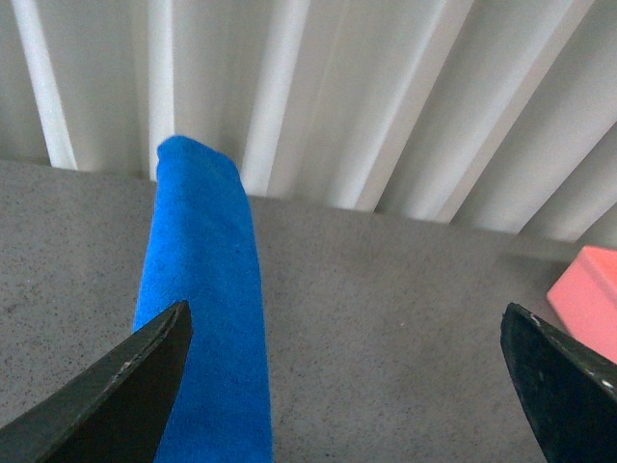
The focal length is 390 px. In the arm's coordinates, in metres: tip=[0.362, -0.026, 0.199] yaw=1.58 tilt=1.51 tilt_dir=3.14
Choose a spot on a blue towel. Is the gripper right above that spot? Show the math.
Blue towel: at (202, 262)
Spot straight below the gripper: below the picture
Error right in the picture ≈ -0.063 m
Error up in the picture ≈ 0.169 m
Picture right, in the arm's axes = (cos(yaw), sin(yaw)) = (cos(1.58), sin(1.58)) = (-0.009, 1.000)
Picture up, in the arm's axes = (-sin(yaw), cos(yaw)) = (-1.000, -0.009)
Move = error right * picture right + error up * picture up = -0.063 * (-0.009, 1.000) + 0.169 * (-1.000, -0.009) = (-0.168, -0.065) m
New position = tip + move = (0.362, -0.026) + (-0.168, -0.065) = (0.194, -0.091) m
Length of the move = sqrt((-0.168)^2 + (-0.065)^2) = 0.180 m
Lined up (within 0.02 m)? 0.180 >= 0.02, so no
